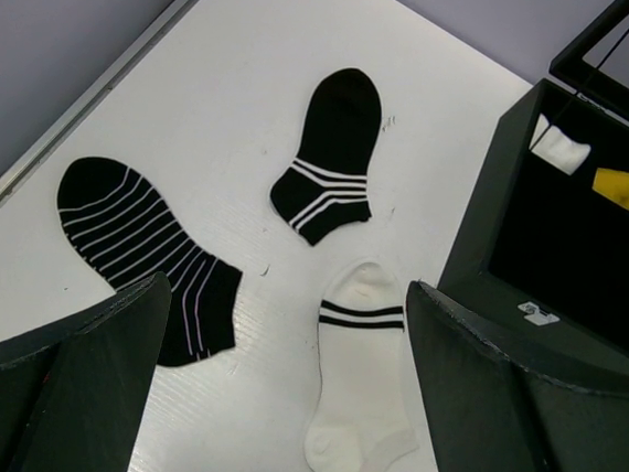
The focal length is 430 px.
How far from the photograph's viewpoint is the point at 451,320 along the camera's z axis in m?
0.107

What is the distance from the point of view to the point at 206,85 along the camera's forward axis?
1.449ft

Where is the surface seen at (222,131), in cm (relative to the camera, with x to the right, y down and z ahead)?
(-9.2, -10.4, 42.8)

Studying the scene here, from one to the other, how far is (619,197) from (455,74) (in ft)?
0.747

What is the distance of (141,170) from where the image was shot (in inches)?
15.63

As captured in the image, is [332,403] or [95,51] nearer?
[332,403]

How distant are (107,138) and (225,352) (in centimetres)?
22.7

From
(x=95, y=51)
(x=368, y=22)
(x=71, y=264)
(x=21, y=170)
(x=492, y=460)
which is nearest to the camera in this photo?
(x=492, y=460)

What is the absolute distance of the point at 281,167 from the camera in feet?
1.412

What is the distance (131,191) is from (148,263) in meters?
0.067

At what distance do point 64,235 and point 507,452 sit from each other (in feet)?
1.247

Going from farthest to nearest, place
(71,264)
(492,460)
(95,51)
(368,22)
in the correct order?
(368,22) → (95,51) → (71,264) → (492,460)

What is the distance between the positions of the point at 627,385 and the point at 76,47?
1.593 feet

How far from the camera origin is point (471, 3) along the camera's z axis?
1.668 ft

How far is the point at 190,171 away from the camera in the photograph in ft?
1.336

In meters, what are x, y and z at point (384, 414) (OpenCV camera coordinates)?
(0.061, 0.154, 0.372)

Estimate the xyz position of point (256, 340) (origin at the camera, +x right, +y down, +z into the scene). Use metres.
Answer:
(-0.050, 0.090, 0.371)

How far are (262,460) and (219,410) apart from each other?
0.171 feet

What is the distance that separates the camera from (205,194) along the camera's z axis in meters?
0.403

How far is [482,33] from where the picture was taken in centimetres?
53.0

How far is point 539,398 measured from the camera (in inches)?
2.63

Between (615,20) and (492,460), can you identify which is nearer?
(492,460)

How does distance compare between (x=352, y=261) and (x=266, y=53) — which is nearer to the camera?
(x=352, y=261)
